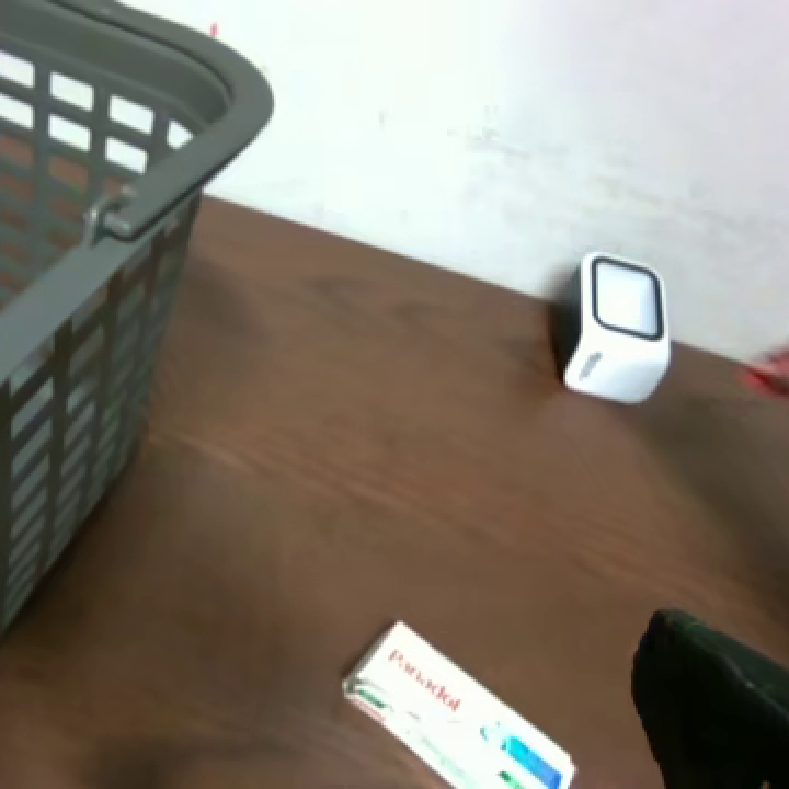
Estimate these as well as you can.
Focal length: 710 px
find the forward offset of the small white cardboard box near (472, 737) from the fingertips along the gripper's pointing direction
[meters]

0.199 meters.

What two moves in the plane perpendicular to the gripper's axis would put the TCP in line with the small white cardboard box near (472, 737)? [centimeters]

It's 9.9 centimeters to the right and 27.2 centimeters down in the gripper's frame.

